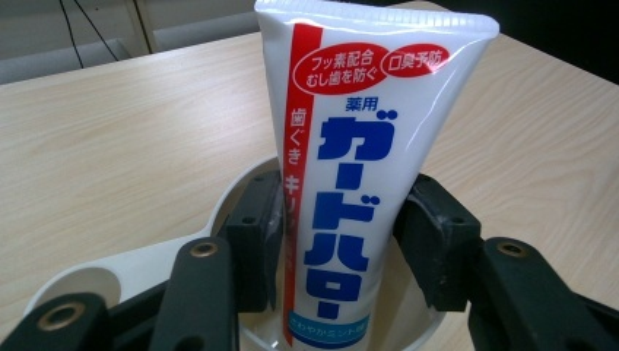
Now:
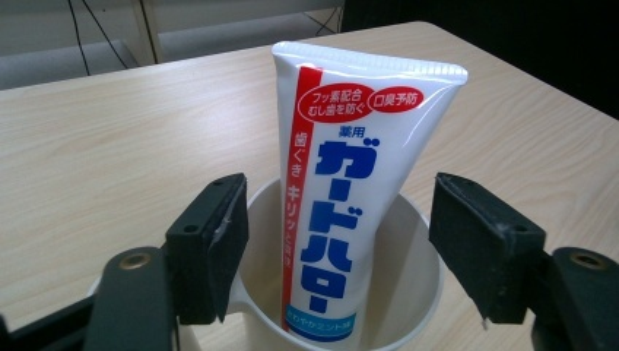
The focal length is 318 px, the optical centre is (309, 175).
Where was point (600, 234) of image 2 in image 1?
out of view
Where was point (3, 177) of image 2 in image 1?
out of view
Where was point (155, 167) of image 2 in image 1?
[142, 161]
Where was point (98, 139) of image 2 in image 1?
[82, 135]
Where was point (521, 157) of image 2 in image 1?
[533, 135]
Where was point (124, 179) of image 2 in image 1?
[110, 175]
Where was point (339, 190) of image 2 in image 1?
moved
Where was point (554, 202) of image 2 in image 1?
[570, 181]
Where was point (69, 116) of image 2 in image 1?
[52, 112]
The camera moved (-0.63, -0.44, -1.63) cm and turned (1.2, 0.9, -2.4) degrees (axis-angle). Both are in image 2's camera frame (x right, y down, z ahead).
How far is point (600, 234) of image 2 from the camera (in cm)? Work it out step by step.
Same point in image 1: out of view, so can't triangulate
Depth by eye ≈ 26.0 cm
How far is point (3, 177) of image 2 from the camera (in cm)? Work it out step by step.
Same point in image 1: out of view, so can't triangulate
Depth by eye ≈ 23.1 cm
